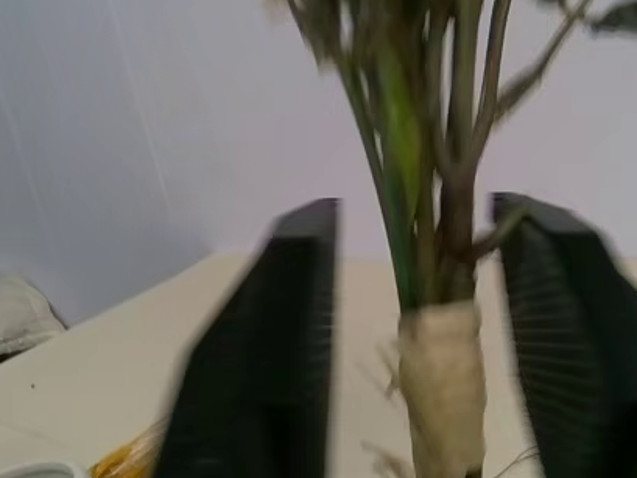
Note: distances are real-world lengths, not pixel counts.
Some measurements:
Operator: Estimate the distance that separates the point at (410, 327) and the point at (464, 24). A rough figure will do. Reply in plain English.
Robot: Estimated: 5cm.
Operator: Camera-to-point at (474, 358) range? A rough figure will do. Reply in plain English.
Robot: Roughly 10cm from the viewpoint.
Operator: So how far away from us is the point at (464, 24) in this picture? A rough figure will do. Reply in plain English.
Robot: Its depth is about 9cm.
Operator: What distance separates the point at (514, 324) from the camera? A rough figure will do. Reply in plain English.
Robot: Depth: 9cm.
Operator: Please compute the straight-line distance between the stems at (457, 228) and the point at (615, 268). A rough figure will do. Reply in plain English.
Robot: approx 3cm
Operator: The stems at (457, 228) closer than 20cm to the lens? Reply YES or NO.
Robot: YES.
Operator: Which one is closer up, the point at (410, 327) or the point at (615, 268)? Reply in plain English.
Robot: The point at (615, 268) is closest.
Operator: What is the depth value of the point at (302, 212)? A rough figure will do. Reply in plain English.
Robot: It's about 9cm away.
